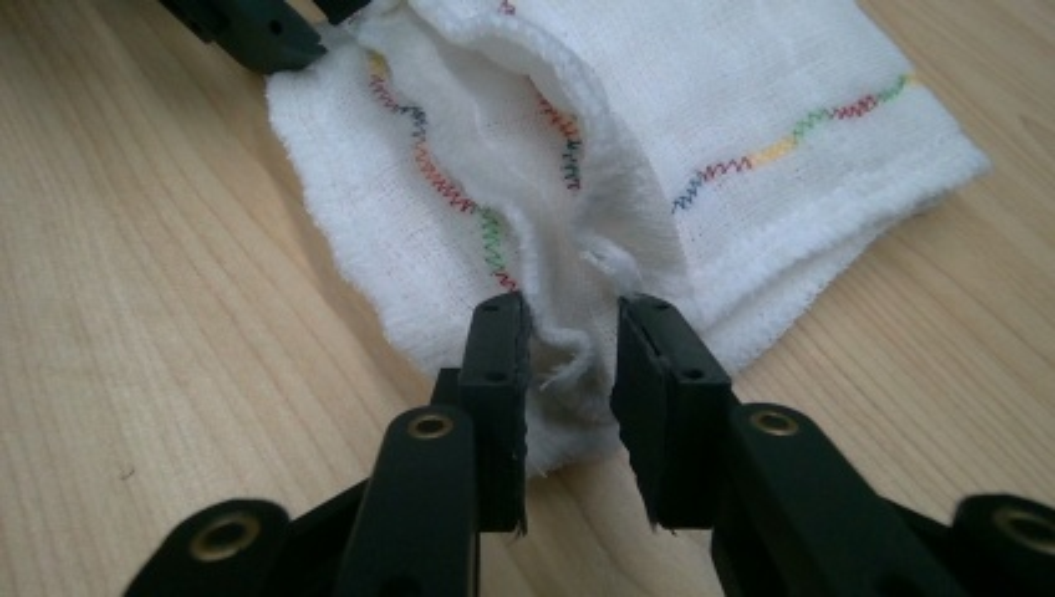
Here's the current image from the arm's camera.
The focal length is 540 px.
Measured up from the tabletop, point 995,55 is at 0 mm.
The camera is 116 mm above the tabletop.
